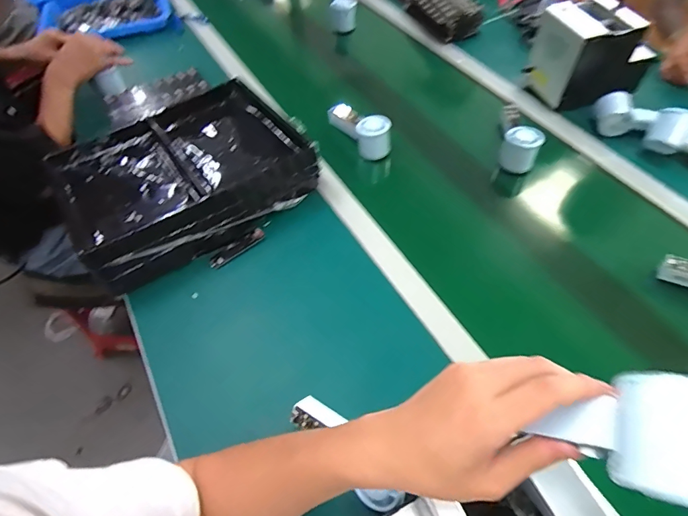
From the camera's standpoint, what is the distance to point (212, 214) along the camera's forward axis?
0.62m

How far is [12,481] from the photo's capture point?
259mm

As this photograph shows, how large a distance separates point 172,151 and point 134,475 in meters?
0.54

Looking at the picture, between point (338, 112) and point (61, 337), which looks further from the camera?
point (61, 337)

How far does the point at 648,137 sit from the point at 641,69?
179 millimetres

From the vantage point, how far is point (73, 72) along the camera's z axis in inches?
31.48

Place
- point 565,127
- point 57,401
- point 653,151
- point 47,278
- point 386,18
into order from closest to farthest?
point 653,151 → point 565,127 → point 47,278 → point 386,18 → point 57,401

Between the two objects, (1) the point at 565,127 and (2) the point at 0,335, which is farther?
(2) the point at 0,335

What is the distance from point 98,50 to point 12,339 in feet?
3.23

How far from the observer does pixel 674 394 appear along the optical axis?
223 mm

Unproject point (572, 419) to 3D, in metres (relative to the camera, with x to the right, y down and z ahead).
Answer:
(0.140, 0.099, 0.256)

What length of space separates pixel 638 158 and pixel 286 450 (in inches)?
31.31

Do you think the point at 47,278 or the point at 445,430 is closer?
the point at 445,430

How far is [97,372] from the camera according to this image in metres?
1.31

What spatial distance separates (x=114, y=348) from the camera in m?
1.33

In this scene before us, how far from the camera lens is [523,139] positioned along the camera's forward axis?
27.37 inches

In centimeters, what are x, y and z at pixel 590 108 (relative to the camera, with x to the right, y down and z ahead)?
(46.3, -28.1, 78.5)

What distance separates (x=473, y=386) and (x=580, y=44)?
0.70 m

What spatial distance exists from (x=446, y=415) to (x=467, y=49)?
3.237ft

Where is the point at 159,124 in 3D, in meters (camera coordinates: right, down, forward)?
(-0.336, -0.244, 0.761)

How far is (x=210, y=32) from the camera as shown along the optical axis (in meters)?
1.07

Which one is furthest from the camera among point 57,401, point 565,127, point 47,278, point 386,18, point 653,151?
point 57,401

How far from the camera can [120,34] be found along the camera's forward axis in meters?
1.08
